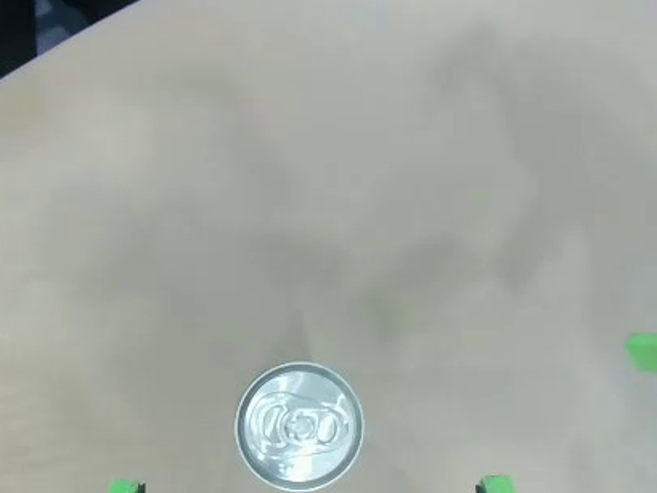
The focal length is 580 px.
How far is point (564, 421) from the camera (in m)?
0.36
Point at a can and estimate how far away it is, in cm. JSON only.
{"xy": [297, 416], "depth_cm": 22.8}
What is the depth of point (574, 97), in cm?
39.0
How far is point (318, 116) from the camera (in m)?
0.38
